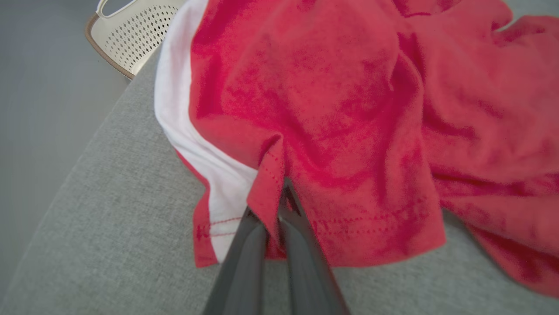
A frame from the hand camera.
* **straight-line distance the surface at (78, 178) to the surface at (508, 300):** 22.9 centimetres.
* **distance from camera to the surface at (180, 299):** 9.9 centimetres.
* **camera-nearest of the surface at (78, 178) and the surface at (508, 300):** The surface at (508, 300).
